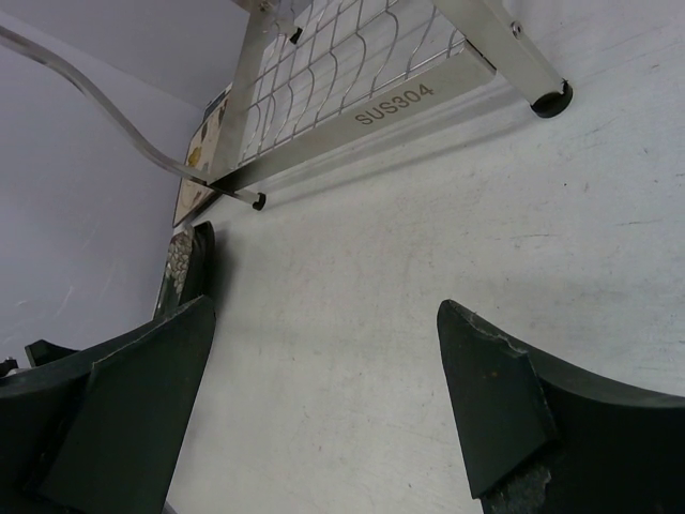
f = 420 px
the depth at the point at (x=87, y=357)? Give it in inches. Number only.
3.6
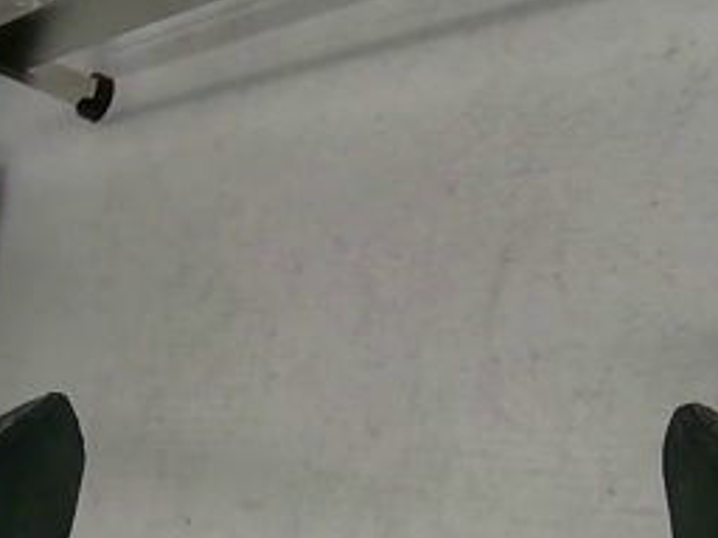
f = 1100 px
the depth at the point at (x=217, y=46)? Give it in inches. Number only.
18.7
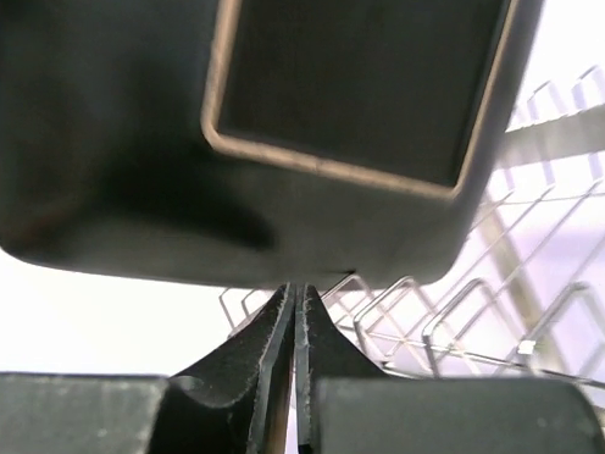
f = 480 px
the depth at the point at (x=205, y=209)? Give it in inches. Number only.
5.6
